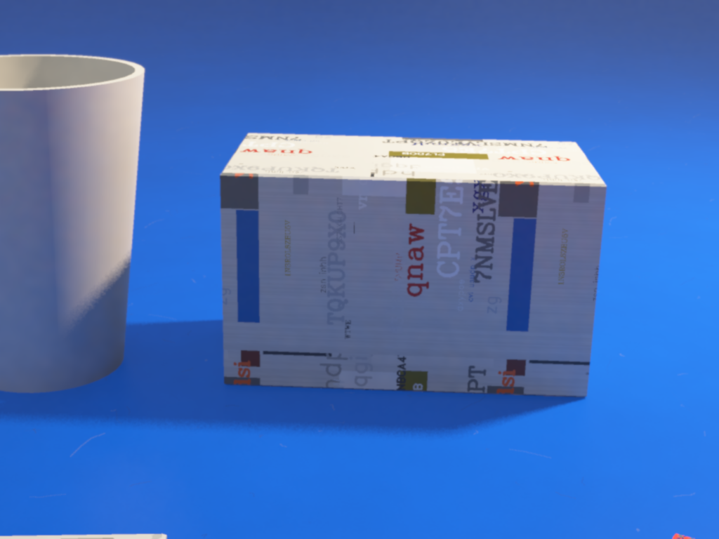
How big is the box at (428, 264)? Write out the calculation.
True size: about 12.6 cm
Endpoints: (222, 257), (598, 270)
Apparent size = sqrt((598 - 222)^2 + (270 - 257)^2) = 376 px
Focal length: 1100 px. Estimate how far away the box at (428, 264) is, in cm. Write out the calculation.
Distance from the camera = focal length * true size / apparent size = 1100 * 12.6 / 376 = 36.9 cm
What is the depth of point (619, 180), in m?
0.684
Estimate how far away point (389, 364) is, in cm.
38.1
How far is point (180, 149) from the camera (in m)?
0.742
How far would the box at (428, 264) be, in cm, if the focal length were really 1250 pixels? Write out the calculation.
Distance from the camera = focal length * true size / apparent size = 1250 * 12.6 / 376 = 41.9 cm
